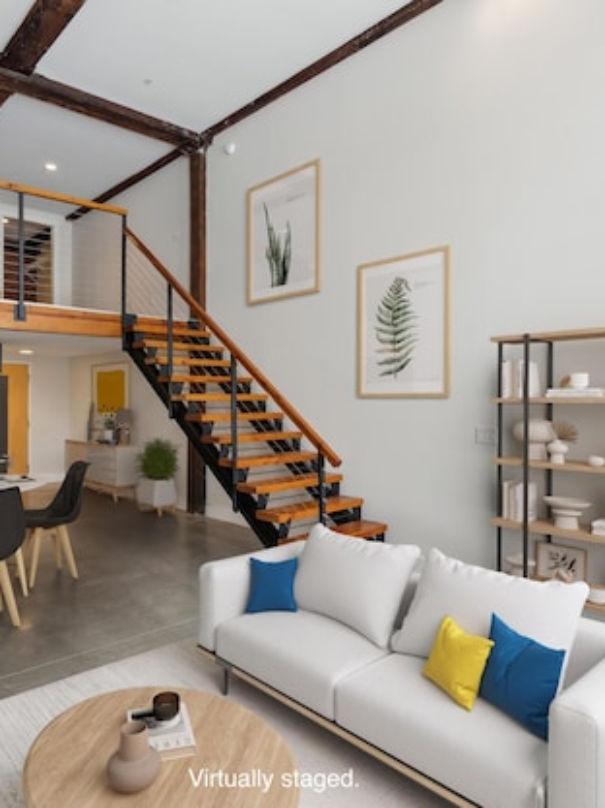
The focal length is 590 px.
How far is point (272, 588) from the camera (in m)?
2.848
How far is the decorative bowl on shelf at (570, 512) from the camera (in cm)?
354.1
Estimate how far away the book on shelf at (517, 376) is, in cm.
376.4
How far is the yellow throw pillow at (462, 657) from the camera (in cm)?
202.7
